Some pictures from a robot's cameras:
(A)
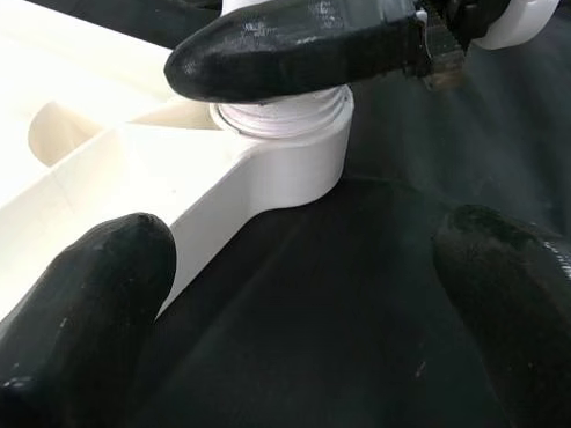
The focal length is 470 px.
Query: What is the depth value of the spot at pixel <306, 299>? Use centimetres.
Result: 16 cm
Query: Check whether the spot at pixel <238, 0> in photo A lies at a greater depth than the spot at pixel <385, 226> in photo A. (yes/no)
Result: no
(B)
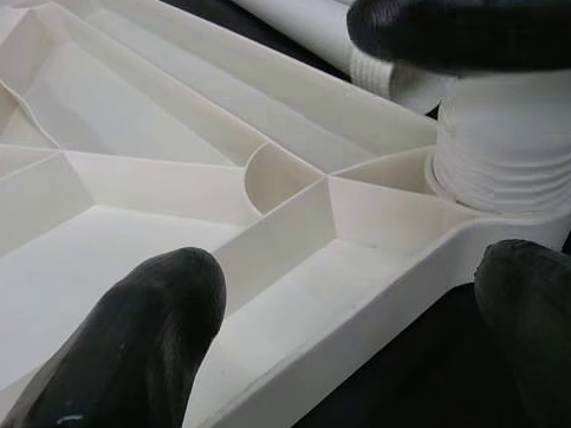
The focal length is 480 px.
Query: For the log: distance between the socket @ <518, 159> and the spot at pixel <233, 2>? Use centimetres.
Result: 32 cm
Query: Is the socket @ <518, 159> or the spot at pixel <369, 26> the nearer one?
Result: the spot at pixel <369, 26>
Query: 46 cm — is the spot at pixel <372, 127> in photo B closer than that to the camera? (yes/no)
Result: yes
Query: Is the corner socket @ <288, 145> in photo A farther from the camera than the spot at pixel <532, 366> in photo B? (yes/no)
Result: yes
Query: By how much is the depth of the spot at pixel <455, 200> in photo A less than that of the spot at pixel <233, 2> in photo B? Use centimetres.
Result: 20 cm
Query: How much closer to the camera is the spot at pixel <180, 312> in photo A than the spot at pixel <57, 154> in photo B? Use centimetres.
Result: 7 cm
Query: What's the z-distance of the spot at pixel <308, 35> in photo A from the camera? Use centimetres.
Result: 11 cm
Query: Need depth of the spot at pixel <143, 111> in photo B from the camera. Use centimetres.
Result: 28 cm
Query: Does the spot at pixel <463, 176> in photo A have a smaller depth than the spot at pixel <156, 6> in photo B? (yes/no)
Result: yes
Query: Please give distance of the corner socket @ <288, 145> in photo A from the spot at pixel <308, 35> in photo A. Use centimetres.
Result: 6 cm
